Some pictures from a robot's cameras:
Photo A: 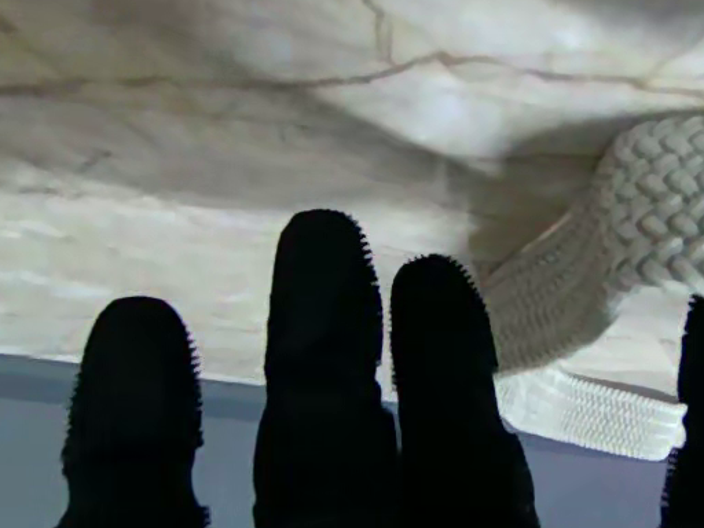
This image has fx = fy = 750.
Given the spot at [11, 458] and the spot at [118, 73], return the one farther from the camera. the spot at [11, 458]
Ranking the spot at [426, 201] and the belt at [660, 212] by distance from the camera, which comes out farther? the spot at [426, 201]
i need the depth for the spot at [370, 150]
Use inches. 5.7 inches
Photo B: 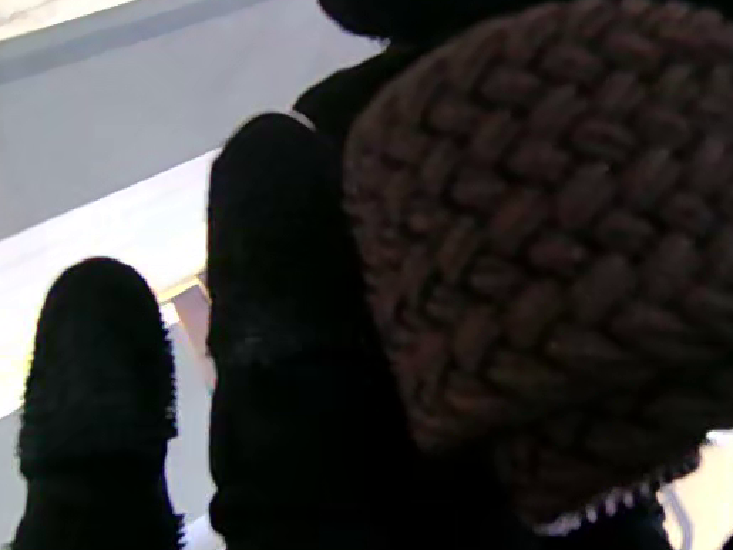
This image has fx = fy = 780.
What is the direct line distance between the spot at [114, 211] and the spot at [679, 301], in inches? 14.3 inches
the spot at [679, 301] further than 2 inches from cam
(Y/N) Y
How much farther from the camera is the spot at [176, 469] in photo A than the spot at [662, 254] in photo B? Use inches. 1.8 inches
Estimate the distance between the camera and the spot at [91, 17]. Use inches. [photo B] 16.2 inches
